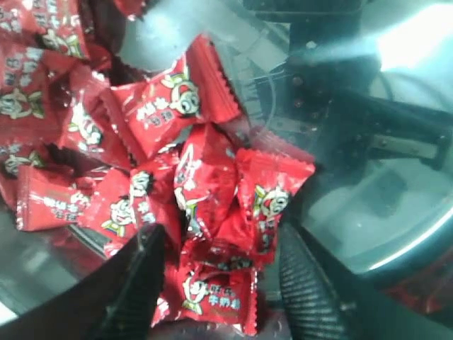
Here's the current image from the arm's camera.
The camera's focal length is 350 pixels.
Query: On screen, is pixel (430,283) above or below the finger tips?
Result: Below.
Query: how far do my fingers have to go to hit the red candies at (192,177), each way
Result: 0.4 inches left, 1.0 inches up and 0.2 inches forward.
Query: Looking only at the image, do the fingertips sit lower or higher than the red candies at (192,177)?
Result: Lower.
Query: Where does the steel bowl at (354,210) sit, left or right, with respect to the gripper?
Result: Right.
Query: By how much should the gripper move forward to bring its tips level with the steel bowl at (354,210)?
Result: 0.5 inches.
